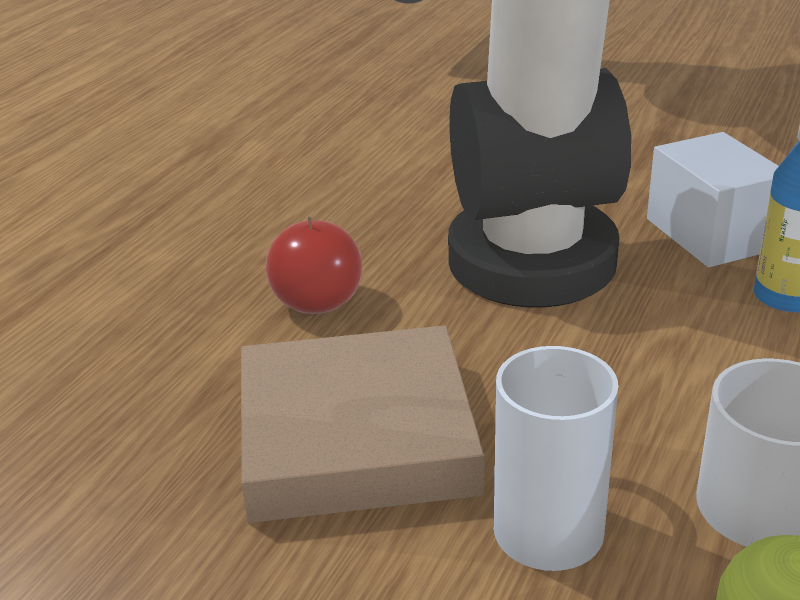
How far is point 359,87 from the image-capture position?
4.182 feet

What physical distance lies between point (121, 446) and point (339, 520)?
0.173 meters

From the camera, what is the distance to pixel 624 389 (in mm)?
772

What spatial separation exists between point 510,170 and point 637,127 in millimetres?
394

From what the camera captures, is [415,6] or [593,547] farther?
[415,6]

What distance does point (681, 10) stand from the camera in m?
1.467

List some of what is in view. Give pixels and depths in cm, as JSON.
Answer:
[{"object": "mug", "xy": [553, 455], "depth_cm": 58.2}]

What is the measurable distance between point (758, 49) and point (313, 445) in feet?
3.011

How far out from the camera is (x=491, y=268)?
85.6cm

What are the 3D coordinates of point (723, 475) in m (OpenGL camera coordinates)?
(0.191, -0.104, -0.630)

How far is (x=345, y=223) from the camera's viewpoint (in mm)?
995

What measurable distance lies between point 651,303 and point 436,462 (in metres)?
0.287

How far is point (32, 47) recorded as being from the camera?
1.436 metres

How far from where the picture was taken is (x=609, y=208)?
100.1cm

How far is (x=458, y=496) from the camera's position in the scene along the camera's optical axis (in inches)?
26.86

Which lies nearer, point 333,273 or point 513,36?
point 513,36

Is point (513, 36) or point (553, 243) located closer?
point (513, 36)

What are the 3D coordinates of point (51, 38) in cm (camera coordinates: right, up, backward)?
(-47.7, 35.8, -146.4)
